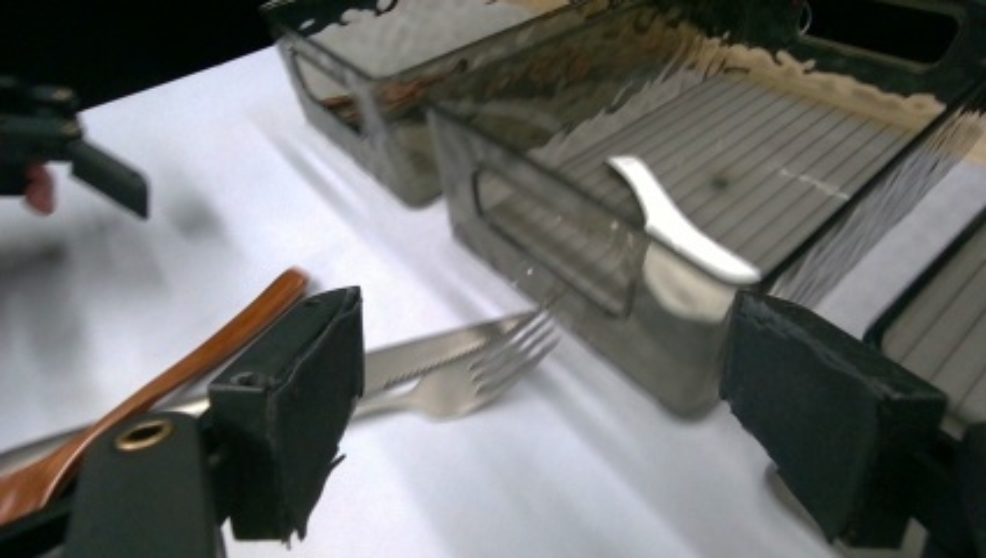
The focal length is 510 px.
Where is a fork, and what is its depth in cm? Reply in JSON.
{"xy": [470, 380], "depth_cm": 20.0}
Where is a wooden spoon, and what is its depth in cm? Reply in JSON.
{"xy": [36, 482], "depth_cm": 17.6}
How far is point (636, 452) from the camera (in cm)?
17.7
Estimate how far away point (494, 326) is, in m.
0.219
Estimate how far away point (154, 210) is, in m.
0.308
